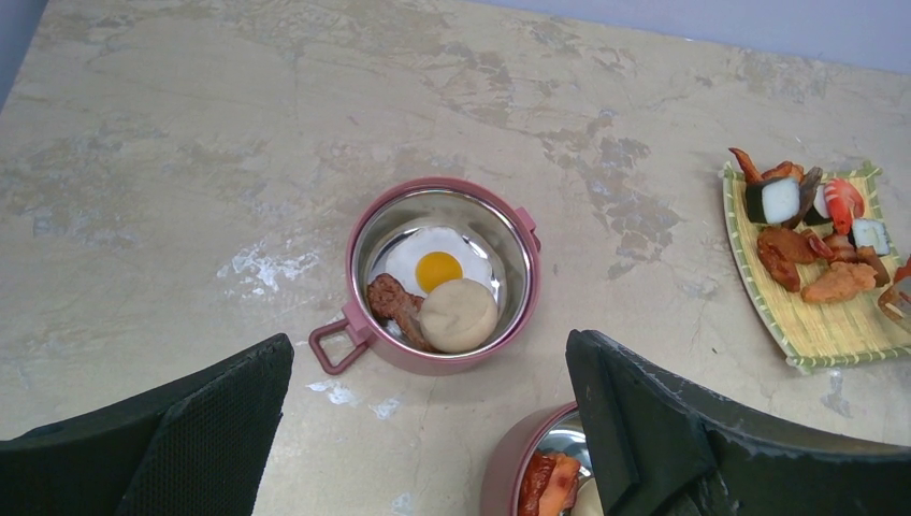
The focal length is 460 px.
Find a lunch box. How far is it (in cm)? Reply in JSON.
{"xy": [431, 201], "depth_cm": 37.7}
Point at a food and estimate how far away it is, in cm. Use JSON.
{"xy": [849, 278], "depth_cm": 44.8}
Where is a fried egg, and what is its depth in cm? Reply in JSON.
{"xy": [431, 260], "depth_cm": 39.2}
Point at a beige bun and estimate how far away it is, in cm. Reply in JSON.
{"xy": [460, 305], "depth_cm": 33.6}
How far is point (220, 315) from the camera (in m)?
0.355
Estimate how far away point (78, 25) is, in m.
0.424
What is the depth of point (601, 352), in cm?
12.0
